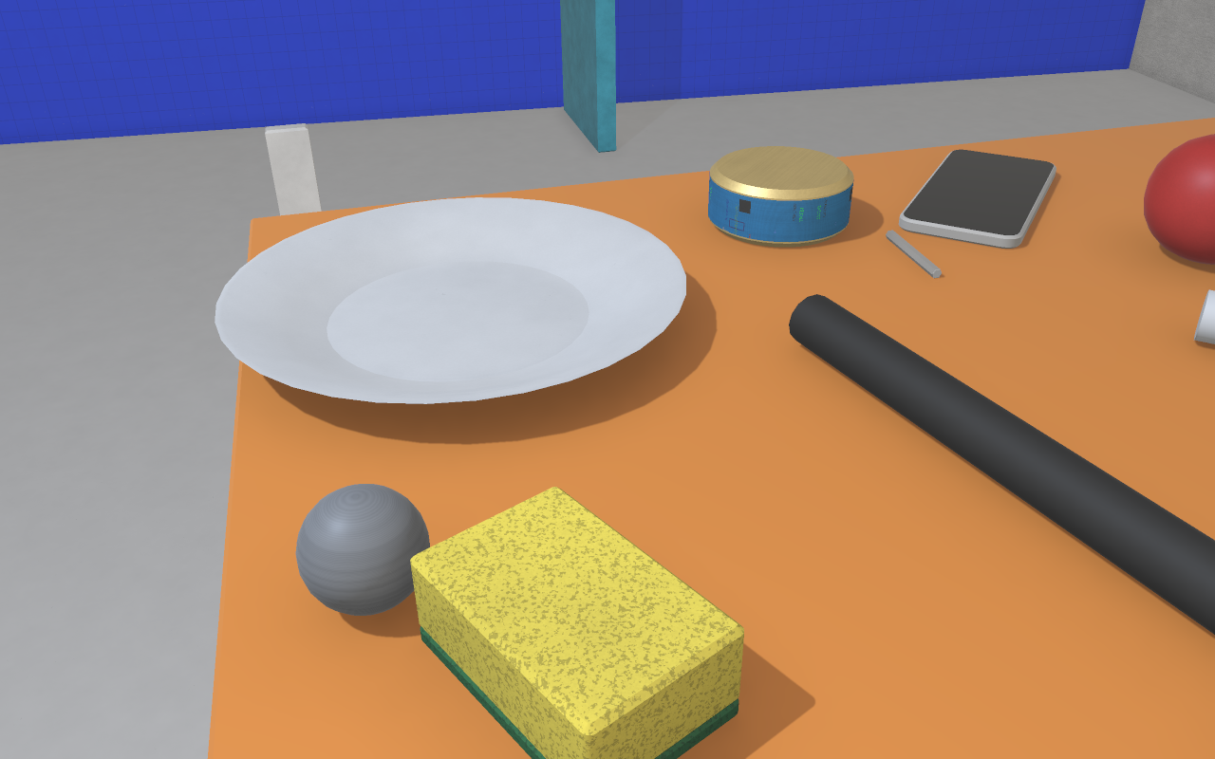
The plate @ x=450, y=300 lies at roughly 534 mm from the camera.
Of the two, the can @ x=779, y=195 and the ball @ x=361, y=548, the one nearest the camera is the ball.
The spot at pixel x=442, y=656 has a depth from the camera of 320 mm.
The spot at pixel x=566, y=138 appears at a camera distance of 3096 mm.
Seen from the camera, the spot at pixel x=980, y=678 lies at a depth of 316 mm.
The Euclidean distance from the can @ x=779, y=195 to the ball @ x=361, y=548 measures 349 mm.
